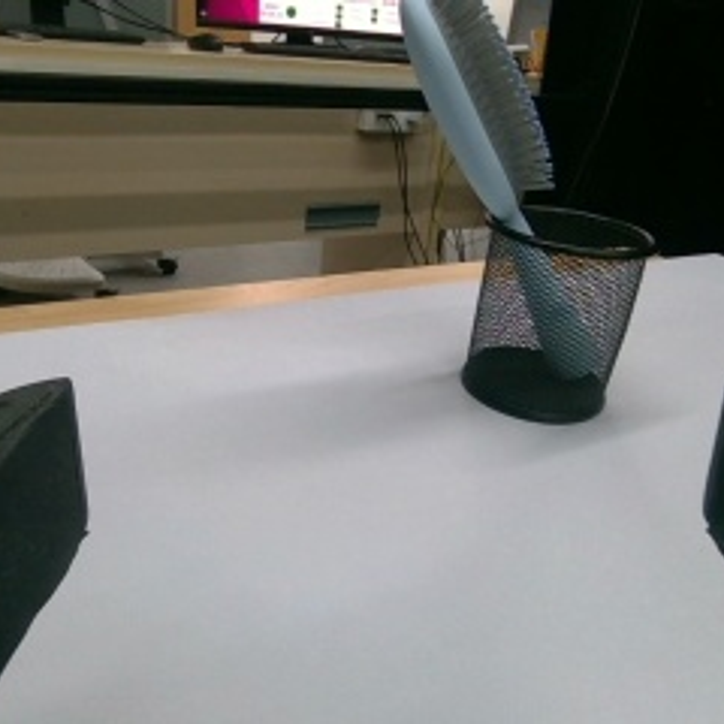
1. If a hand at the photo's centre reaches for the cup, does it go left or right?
Right
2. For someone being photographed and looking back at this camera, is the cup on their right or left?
Left
